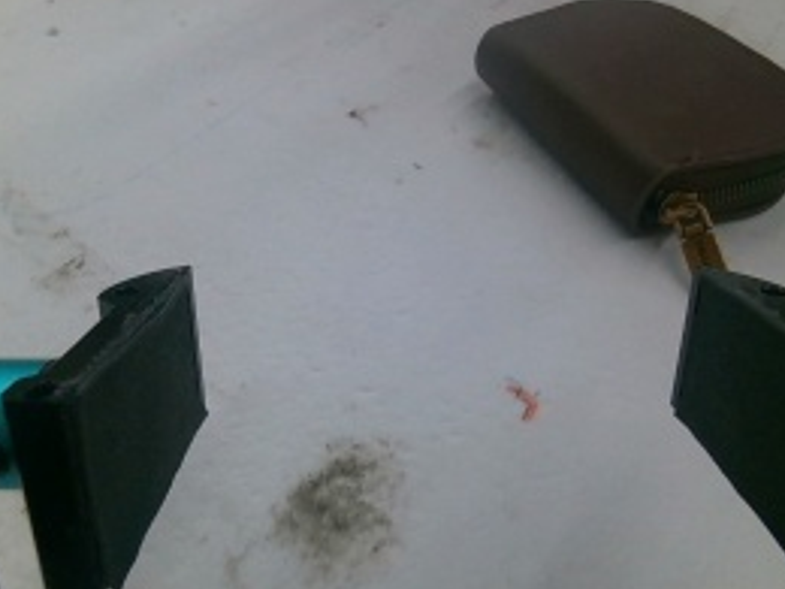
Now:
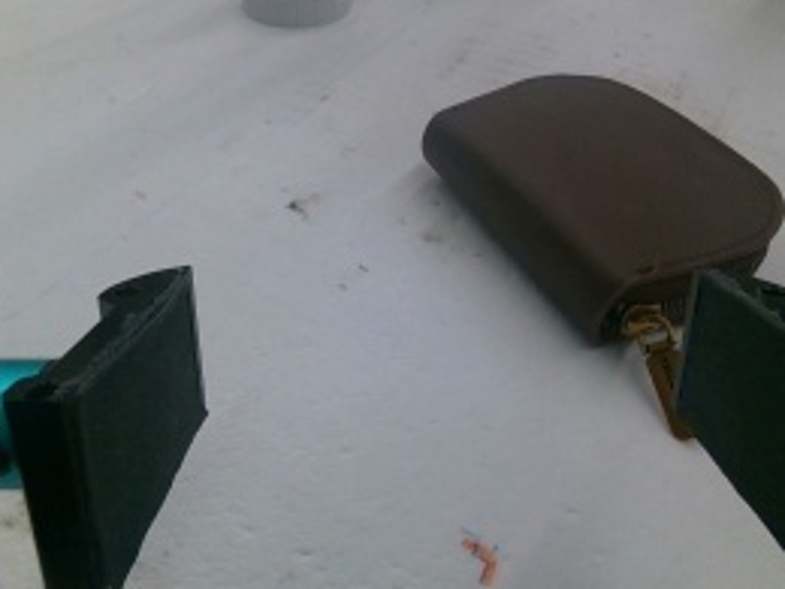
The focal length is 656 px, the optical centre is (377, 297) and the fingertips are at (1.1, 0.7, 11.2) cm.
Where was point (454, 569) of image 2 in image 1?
[498, 408]
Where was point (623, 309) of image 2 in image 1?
[661, 197]
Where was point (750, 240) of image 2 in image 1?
out of view
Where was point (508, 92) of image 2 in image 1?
[556, 12]
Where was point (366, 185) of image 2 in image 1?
[421, 98]
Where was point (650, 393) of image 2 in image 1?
[685, 277]
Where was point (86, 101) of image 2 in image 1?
[159, 24]
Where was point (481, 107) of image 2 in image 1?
[530, 23]
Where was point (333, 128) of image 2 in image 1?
[390, 50]
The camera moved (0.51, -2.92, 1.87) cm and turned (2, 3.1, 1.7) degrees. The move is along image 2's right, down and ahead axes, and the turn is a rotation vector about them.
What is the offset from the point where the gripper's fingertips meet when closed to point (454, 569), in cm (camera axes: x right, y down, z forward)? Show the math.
Same point in image 1: (498, 408)
Lens distortion: small
Without the rotation = (498, 408) rotated by (-2, -3.1, -1.7) degrees = (466, 428)
Disparity in y = 428 - 569 = -141 px
Pixels from centre = 428 - 297 = 131 px
Depth = (focal length * move down - pixels from centre * move ahead) / disparity = (656 * (-2.92) - 131 * 1.87) / (-141) = (-1915.52 - 244.97) / (-141) = -2160.49 / (-141) = 15.3 cm
Right of the camera = (x - centre x) * depth / focal length = (454 - 377) * 15.3 / 656 = 1.8 cm
Down from the camera = (y - centre y) * depth / focal length = (569 - 297) * 15.3 / 656 = 6.3 cm
Offset = (right, down, depth) - fingertips = (1.8, 6.3, 15.3) - (1.1, 0.7, 11.2) = (0.7, 5.6, 4.1) cm
Between the fingers? no
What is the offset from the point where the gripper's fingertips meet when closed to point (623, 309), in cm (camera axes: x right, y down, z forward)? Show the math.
Same point in image 1: (661, 197)
Lens distortion: small
Without the rotation = (661, 197) rotated by (-2, -3.1, -1.7) degrees = (616, 215)
Disparity in y = 215 - 309 = -94 px
Pixels from centre = 215 - 297 = -82 px
Depth = (focal length * move down - pixels from centre * move ahead) / disparity = (656 * (-2.92) - (-82) * 1.87) / (-94) = (-1915.52 - (-153.34)) / (-94) = -1762.18 / (-94) = 18.7 cm
Right of the camera = (x - centre x) * depth / focal length = (623 - 377) * 18.7 / 656 = 7.0 cm
Down from the camera = (y - centre y) * depth / focal length = (309 - 297) * 18.7 / 656 = 0.3 cm
Offset = (right, down, depth) - fingertips = (7.0, 0.3, 18.7) - (1.1, 0.7, 11.2) = (5.9, -0.4, 7.5) cm
Between the fingers? no
